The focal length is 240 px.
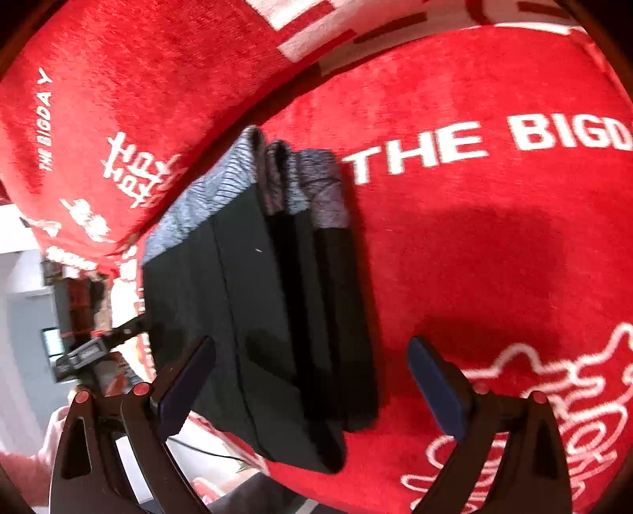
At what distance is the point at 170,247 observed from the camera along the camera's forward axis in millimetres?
187

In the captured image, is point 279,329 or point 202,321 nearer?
point 279,329

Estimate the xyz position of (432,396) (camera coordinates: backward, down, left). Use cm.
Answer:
(-7.9, 5.0, -4.8)

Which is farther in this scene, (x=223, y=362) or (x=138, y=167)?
(x=138, y=167)

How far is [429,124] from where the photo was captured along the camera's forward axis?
0.393ft

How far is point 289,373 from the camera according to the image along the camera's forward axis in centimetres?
10.2

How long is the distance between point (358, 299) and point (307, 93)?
0.190m

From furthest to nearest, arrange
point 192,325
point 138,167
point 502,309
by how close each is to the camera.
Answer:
1. point 138,167
2. point 192,325
3. point 502,309

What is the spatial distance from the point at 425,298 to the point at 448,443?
9.5 cm

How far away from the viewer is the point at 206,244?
137mm

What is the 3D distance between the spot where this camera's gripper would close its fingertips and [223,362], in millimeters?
57

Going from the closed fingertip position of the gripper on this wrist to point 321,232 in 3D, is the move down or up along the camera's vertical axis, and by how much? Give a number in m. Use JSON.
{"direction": "up", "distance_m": 0.055}

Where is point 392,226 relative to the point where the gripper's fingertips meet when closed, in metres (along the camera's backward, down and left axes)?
(-0.008, -0.062, -0.047)

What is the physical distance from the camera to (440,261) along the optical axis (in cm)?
11.8

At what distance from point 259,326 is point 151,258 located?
0.181 m

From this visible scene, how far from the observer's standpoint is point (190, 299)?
0.161m

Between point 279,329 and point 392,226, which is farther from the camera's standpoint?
point 392,226

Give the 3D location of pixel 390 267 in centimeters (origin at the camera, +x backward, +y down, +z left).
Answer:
(-13.7, -0.1, -4.6)

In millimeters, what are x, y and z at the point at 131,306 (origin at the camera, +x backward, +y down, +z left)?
(-579, 112, 536)

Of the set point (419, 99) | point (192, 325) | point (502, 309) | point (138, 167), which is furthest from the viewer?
point (138, 167)

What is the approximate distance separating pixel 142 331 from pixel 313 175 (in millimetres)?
229

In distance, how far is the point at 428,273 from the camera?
4.81 inches

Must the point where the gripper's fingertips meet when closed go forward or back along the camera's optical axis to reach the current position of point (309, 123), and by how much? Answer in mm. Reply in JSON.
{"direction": "forward", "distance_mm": 51}

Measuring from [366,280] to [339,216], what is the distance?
44mm

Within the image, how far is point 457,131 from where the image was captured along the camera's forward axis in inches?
4.24

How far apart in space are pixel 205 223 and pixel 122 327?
0.549 ft

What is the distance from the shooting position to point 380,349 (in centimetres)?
13.8
